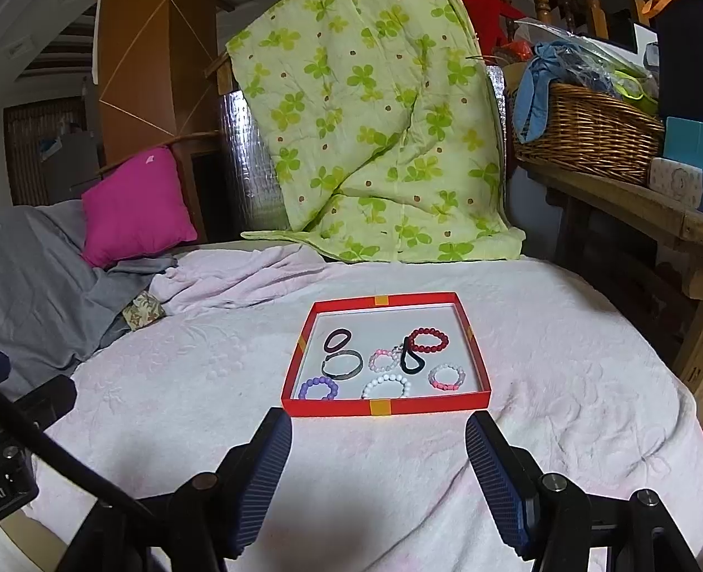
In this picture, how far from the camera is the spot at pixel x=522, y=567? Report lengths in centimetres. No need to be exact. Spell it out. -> twenty centimetres
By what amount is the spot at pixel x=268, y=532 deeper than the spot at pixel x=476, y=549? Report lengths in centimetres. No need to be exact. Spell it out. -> four centimetres
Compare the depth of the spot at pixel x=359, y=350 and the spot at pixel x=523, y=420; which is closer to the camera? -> the spot at pixel x=523, y=420
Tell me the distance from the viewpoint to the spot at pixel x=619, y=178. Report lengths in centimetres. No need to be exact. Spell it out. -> sixty centimetres
